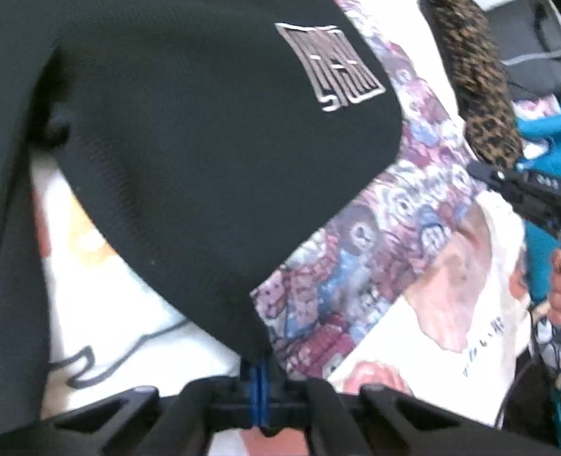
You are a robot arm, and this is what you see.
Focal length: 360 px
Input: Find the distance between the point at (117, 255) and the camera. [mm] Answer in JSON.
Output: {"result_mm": 133}
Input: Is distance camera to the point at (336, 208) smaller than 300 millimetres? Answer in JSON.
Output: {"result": true}
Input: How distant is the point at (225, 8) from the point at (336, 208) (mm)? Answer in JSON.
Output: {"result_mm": 146}
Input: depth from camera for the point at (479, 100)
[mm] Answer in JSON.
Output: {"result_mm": 400}
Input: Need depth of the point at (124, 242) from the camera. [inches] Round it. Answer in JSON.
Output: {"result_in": 5}
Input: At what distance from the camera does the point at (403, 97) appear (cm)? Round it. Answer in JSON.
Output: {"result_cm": 29}
